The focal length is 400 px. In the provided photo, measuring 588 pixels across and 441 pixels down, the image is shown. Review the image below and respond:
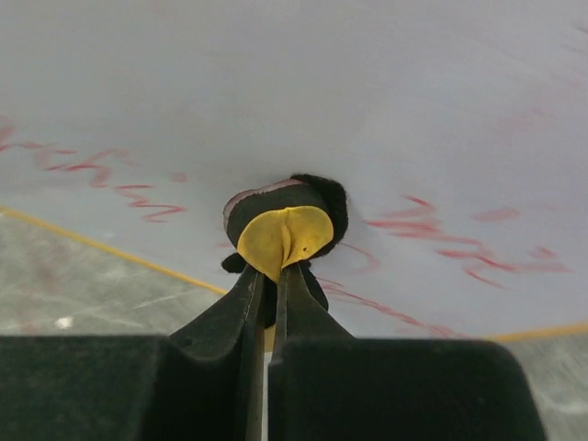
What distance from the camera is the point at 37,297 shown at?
0.281 metres

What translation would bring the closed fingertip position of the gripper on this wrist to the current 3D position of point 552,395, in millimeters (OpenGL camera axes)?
(210, -120, -163)

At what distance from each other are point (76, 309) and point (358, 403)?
304mm

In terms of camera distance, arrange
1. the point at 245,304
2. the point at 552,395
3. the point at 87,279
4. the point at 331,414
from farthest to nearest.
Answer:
the point at 552,395 → the point at 87,279 → the point at 245,304 → the point at 331,414

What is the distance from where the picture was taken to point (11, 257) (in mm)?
280

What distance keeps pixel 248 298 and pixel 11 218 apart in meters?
0.262

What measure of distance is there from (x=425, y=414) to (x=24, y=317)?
1.073 ft

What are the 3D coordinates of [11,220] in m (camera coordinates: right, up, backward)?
(-0.201, 0.000, -0.280)

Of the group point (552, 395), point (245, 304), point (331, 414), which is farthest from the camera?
point (552, 395)

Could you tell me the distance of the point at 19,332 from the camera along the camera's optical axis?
0.280 metres

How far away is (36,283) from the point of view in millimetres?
281

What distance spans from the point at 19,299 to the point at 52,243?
1.79 inches

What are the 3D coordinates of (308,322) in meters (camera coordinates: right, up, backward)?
(0.003, -0.022, -0.086)

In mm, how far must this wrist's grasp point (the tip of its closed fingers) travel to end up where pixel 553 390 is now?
290

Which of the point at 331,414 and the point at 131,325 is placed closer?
the point at 331,414

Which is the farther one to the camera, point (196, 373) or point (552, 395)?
point (552, 395)

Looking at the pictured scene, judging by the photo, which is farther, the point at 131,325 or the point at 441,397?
the point at 131,325

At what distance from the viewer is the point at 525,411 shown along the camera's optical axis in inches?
1.19

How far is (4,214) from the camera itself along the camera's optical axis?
28.0 centimetres

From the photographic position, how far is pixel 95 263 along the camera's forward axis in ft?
0.933

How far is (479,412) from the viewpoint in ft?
0.097

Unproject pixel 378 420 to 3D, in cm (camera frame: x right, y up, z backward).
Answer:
(0.6, -1.5, -2.9)

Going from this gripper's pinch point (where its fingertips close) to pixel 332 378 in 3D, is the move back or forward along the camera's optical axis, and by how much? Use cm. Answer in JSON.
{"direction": "back", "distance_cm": 11.8}

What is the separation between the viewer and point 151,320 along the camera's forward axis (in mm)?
287

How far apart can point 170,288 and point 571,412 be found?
326mm

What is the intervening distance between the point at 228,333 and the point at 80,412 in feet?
0.165

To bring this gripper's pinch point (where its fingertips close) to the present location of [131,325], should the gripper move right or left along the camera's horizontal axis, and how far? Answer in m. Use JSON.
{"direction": "left", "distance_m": 0.110}
